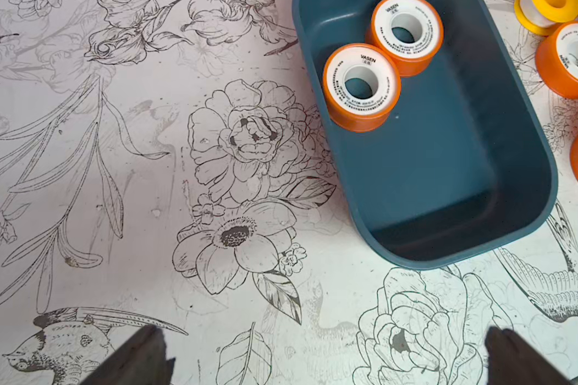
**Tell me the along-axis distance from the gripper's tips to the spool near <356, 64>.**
26.4 cm.

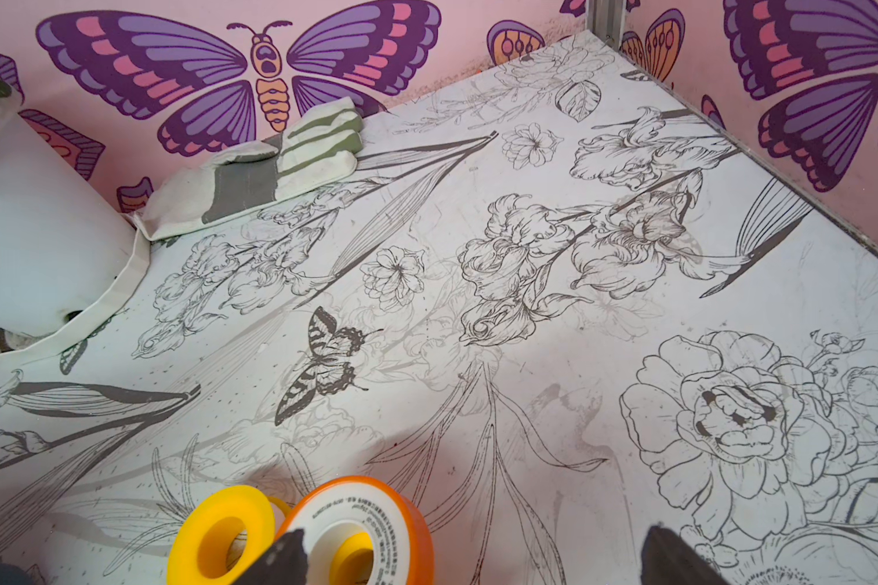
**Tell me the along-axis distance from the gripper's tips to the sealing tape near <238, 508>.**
8.8 cm.

